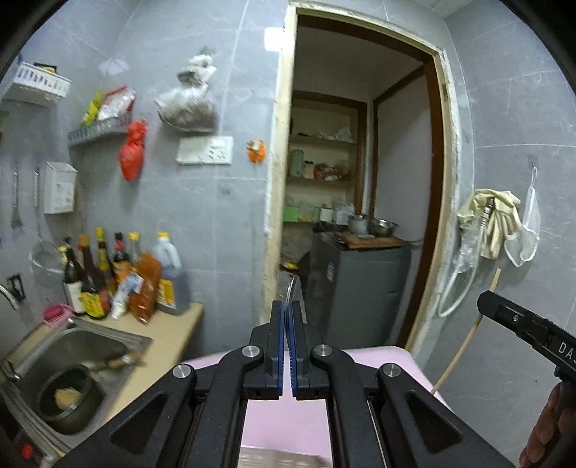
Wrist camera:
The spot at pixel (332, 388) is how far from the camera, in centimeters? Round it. 6
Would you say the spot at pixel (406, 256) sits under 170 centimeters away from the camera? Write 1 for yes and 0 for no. 1
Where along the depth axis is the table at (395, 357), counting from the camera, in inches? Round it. 19
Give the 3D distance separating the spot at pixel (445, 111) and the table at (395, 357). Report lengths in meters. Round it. 0.98
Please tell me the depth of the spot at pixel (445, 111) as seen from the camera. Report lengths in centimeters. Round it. 62
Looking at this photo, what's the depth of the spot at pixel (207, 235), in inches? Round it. 26
